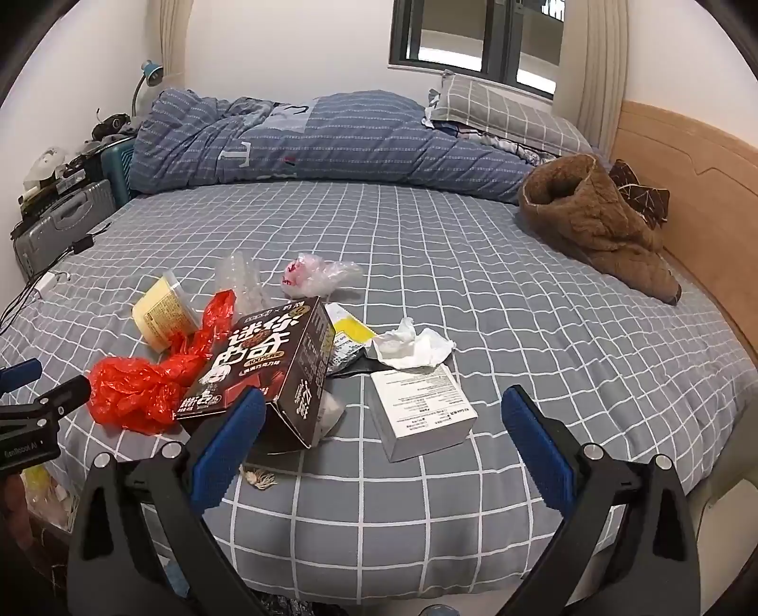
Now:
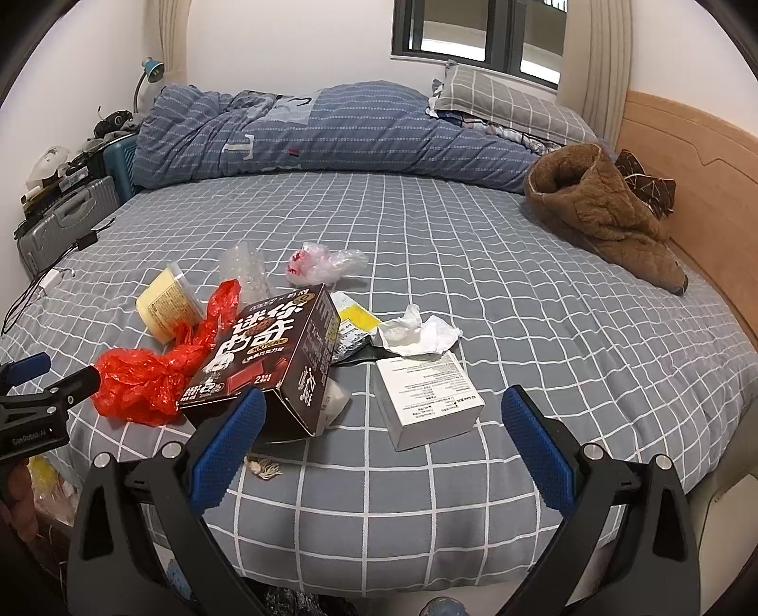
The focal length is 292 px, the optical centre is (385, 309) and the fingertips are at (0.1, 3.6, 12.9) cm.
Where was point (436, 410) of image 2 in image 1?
[429, 423]
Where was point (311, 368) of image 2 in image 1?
[307, 381]
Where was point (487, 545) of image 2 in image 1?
[481, 553]
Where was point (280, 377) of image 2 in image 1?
[277, 390]
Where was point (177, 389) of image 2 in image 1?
[173, 399]
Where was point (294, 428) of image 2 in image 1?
[290, 439]
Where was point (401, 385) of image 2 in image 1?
[395, 397]
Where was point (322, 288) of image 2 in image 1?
[318, 300]
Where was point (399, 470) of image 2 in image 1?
[393, 480]
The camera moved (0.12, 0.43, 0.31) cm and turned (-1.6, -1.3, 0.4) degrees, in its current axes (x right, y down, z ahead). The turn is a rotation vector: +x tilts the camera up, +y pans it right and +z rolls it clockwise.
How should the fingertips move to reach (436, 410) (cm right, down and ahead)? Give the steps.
Match in image 1: (429, 423)
Lens distortion: small
With the camera's turn undone = (429, 423) rotated by (1.6, 1.3, -0.4) degrees = (436, 414)
Parallax in y = 414 - 410 = 4 px, too small to triangulate
Estimated depth ≈ 20.3 cm
Right of the camera ≈ 3.7 cm
Down from the camera ≈ 7.5 cm
From the fingertips = (right, down, depth) - fingertips = (3.7, 7.5, 20.3) - (0.1, 3.6, 12.9) = (3.6, 3.9, 7.4) cm
Would closing now pinch that exact spot? no
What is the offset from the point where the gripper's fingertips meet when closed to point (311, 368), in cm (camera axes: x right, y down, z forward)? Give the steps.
Match in image 1: (307, 381)
Lens distortion: small
With the camera's turn undone = (307, 381) rotated by (1.6, 1.3, -0.4) degrees = (315, 373)
Parallax in y = 373 - 368 = 5 px, too small to triangulate
Estimated depth ≈ 18.6 cm
Right of the camera ≈ -4.9 cm
Down from the camera ≈ 3.9 cm
From the fingertips = (right, down, depth) - fingertips = (-4.9, 3.9, 18.6) - (0.1, 3.6, 12.9) = (-5.0, 0.3, 5.7) cm
Would closing now pinch that exact spot? no
